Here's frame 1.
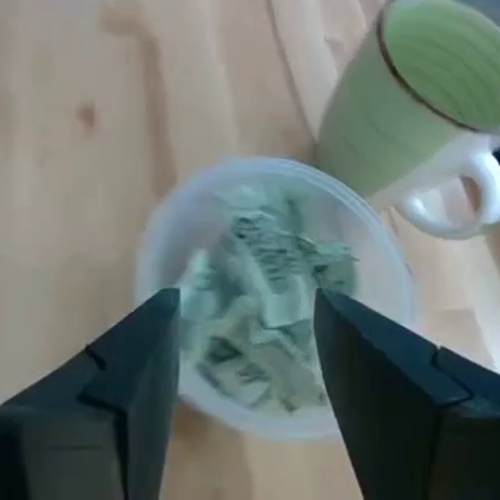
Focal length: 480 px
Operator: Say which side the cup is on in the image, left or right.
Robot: Right.
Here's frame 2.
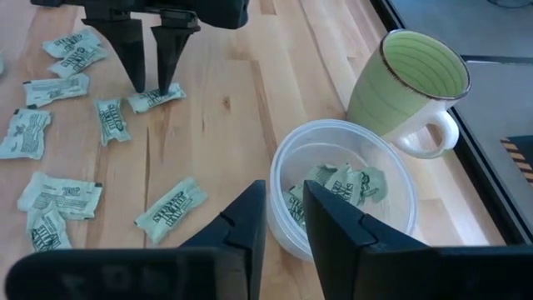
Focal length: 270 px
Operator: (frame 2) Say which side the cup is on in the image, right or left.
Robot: Right.
